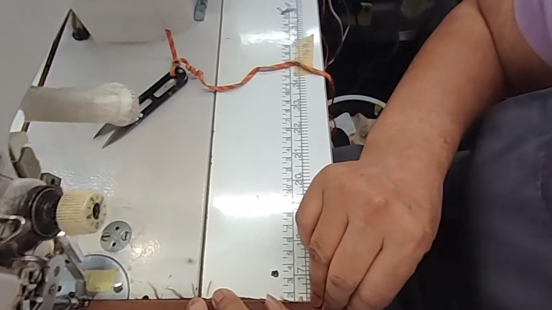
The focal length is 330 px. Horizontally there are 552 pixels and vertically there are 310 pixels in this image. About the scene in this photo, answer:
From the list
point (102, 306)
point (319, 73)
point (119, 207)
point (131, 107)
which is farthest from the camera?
point (319, 73)

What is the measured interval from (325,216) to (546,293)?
13.0 centimetres

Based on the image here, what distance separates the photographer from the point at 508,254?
0.20 meters

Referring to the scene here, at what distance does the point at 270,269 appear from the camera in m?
0.25

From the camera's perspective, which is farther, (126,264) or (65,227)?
(126,264)

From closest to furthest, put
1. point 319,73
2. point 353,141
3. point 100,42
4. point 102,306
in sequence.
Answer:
1. point 102,306
2. point 319,73
3. point 100,42
4. point 353,141

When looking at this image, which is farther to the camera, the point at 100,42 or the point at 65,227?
the point at 100,42

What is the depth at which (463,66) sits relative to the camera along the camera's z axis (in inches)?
11.16

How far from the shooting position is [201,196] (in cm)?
27.7

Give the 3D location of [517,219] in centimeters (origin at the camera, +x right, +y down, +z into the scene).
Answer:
(14.9, 4.0, 20.1)

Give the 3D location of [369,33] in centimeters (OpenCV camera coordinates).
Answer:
(28.6, -37.3, 100.0)

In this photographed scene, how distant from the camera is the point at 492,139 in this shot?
9.90 inches

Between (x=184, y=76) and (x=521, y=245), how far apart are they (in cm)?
29.8

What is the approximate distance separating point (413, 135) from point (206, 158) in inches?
6.76

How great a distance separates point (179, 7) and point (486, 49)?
0.30 meters

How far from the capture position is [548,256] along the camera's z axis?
0.605ft

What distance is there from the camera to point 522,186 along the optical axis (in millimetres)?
205

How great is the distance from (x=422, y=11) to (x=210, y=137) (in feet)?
3.23

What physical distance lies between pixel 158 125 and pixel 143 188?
0.06 m

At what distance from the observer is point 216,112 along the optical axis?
0.31m

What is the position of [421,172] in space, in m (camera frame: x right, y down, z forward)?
(0.103, 0.012, 0.231)

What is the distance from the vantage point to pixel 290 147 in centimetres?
28.9
